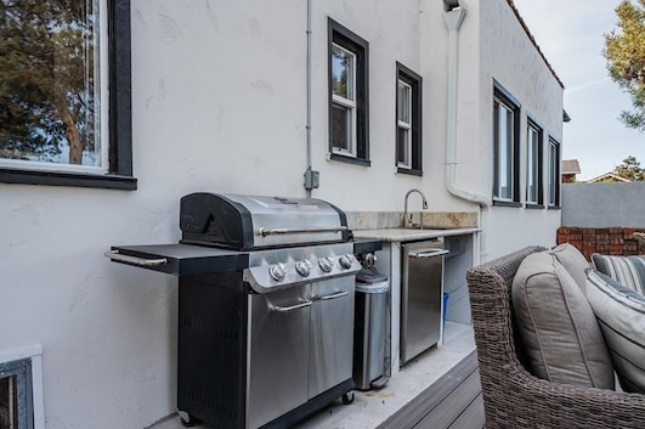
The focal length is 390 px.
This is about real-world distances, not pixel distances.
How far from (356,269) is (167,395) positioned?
52.4 inches

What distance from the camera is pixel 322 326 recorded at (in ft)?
7.47

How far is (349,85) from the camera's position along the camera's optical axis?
4048mm

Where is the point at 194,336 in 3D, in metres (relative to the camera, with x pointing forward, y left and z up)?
(2.11, 0.68, -0.65)

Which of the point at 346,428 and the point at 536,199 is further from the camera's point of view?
the point at 536,199

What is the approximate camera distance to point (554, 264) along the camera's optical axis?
1.43 metres

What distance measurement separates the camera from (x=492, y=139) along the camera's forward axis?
5.14 metres

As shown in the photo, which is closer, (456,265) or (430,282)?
(430,282)

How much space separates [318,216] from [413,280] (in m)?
1.22

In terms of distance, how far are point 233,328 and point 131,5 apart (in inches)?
70.0

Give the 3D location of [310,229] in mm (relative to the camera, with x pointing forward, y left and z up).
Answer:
(2274, 69, -86)

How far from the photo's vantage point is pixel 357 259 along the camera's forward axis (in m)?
2.63

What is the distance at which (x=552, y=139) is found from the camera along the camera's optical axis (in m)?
8.78

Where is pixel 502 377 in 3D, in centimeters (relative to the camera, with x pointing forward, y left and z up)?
(133, -62, -56)

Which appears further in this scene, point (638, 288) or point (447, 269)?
point (447, 269)

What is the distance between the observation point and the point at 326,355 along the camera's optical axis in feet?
7.57

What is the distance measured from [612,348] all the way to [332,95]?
118 inches

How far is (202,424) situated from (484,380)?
1.64 meters

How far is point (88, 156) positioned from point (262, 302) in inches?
45.6

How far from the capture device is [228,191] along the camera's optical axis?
266 centimetres

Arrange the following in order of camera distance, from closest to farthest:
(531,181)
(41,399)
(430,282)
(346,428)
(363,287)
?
(41,399) → (346,428) → (363,287) → (430,282) → (531,181)

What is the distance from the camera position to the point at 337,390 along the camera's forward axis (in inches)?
94.3

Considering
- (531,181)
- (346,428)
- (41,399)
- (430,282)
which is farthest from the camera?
(531,181)
